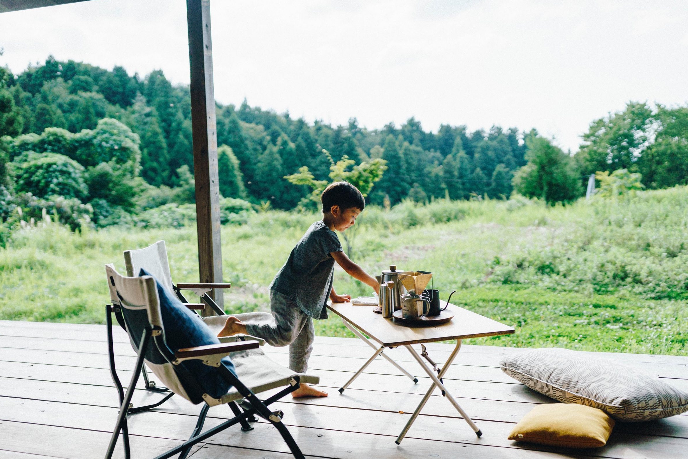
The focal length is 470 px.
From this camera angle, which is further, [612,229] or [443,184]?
[443,184]

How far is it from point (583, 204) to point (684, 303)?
1.48 meters

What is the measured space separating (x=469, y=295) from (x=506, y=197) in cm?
158

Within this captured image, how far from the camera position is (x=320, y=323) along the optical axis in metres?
5.12

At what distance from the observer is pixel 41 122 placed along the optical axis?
736 cm

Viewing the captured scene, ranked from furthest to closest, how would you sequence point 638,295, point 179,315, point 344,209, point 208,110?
1. point 638,295
2. point 208,110
3. point 344,209
4. point 179,315

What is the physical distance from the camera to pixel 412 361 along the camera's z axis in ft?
10.5

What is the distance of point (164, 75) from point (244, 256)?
3576 mm

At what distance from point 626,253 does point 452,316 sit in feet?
13.3

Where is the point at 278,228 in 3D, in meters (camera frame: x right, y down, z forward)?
(-0.95, -0.01, 6.78)

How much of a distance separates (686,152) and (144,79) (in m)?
7.82

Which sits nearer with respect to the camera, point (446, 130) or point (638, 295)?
point (638, 295)

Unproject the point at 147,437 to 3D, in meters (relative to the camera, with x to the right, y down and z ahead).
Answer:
(-0.95, 1.00, 2.24)

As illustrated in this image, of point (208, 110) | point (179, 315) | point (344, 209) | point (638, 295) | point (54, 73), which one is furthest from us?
point (54, 73)

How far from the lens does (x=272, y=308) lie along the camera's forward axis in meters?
2.55

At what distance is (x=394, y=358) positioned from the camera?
326 cm

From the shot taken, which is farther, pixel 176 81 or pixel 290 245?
pixel 176 81

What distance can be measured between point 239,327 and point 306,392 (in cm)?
55

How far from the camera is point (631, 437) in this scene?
219 centimetres

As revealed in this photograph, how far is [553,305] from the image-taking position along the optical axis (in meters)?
5.03

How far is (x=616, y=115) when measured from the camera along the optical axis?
5.44 m

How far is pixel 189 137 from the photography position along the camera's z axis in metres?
7.69

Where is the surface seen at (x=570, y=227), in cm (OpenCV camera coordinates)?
(271, -2, 557)
